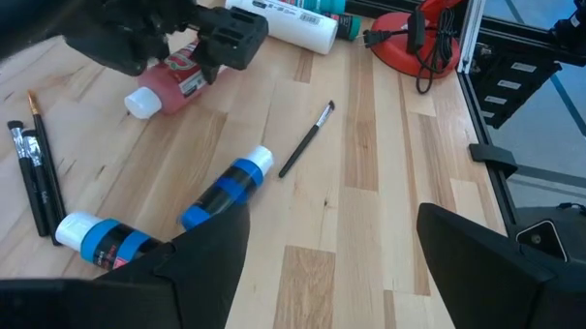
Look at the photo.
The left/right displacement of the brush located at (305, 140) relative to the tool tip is 1.8 centimeters to the left.
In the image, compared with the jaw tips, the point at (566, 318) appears lower.
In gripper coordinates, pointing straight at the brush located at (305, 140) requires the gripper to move down.
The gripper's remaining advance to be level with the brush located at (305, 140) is 24.0 centimeters.
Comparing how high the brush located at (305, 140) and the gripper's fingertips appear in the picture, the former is higher.
